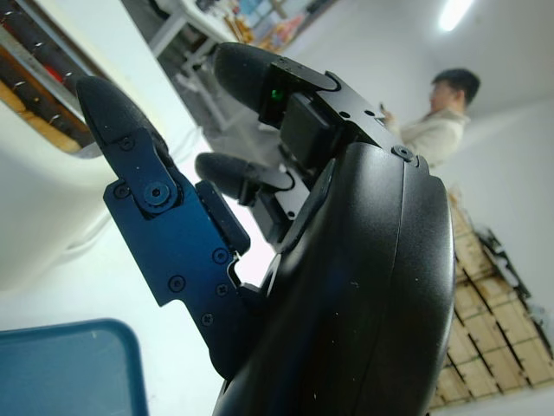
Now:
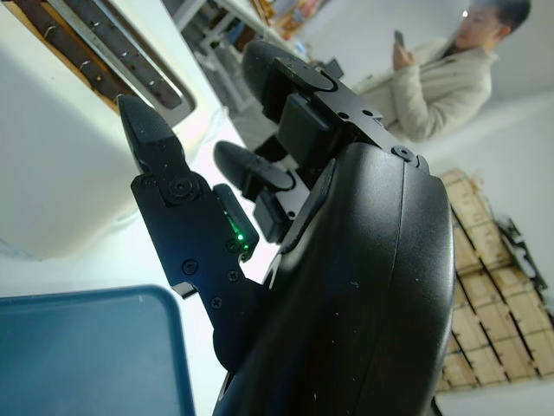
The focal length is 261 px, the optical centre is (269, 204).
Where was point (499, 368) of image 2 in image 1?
[491, 380]
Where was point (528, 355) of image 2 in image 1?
[518, 365]
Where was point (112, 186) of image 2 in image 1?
[44, 215]
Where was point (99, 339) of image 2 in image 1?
[42, 382]
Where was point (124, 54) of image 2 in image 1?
[68, 74]
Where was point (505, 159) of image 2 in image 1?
[481, 172]
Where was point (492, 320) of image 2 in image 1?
[481, 331]
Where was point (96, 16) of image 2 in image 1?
[40, 37]
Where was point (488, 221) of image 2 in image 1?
[469, 232]
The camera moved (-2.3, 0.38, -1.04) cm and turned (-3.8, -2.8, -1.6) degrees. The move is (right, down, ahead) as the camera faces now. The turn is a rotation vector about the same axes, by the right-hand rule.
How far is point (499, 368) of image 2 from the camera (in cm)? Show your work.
Match in image 1: (491, 380)
Lens distortion: too large to triangulate
Depth by eye ~ 281.9 cm
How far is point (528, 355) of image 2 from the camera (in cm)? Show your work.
Match in image 1: (518, 365)
Lens distortion: too large to triangulate
Depth by eye ~ 270.2 cm
